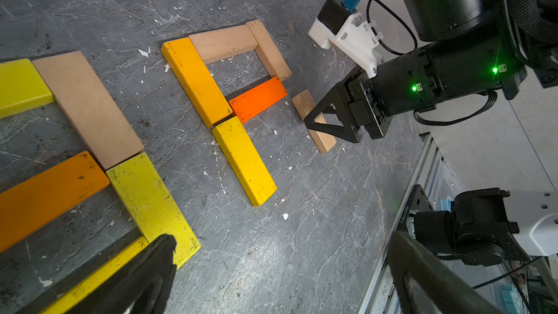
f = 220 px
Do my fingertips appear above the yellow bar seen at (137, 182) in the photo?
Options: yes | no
no

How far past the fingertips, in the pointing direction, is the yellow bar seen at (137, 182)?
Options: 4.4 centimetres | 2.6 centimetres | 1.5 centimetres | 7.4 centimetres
7.4 centimetres

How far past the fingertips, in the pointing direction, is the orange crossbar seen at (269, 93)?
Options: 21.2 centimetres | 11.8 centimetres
21.2 centimetres

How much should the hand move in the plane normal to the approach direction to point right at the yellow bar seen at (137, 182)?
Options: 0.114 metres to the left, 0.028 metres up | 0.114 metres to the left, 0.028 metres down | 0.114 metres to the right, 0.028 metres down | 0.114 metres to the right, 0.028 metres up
0.114 metres to the left, 0.028 metres down

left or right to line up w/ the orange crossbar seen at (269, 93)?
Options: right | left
left

